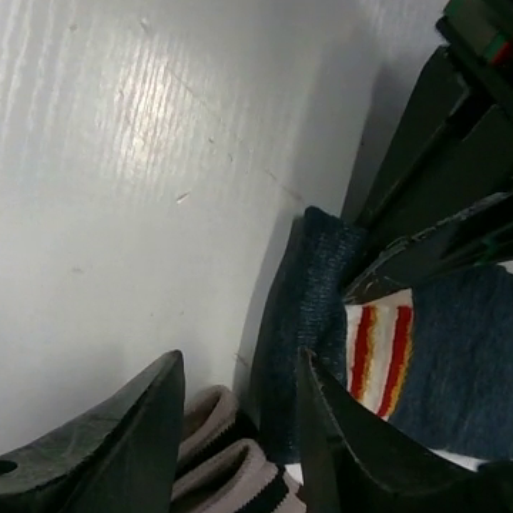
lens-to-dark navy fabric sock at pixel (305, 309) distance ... 0.19 meters
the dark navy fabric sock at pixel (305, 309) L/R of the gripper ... Right
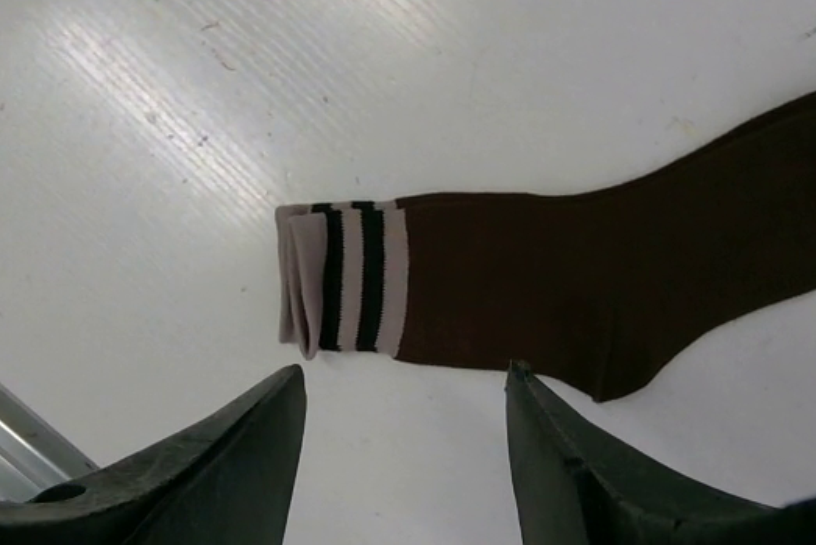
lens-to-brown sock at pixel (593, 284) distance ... 0.29 meters
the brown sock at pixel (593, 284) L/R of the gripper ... Right
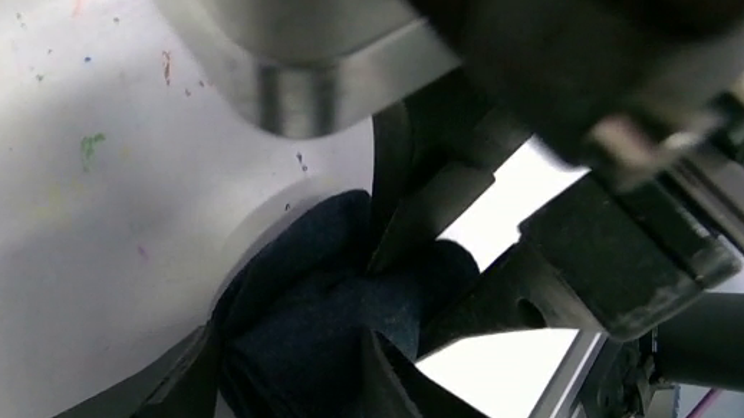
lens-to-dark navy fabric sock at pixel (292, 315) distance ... 0.16 meters
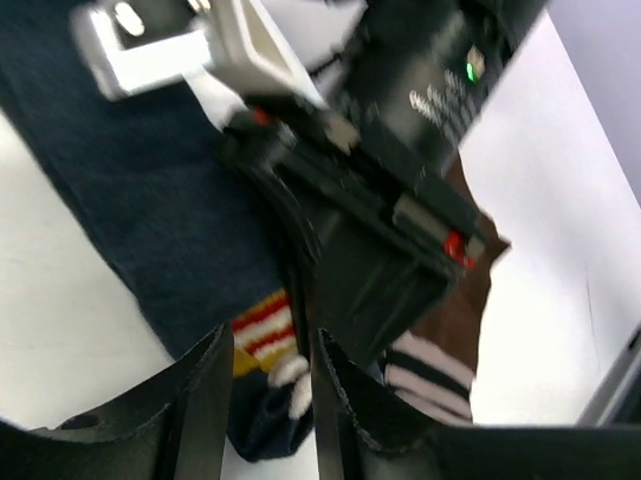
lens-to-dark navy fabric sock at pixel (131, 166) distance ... 0.19 meters
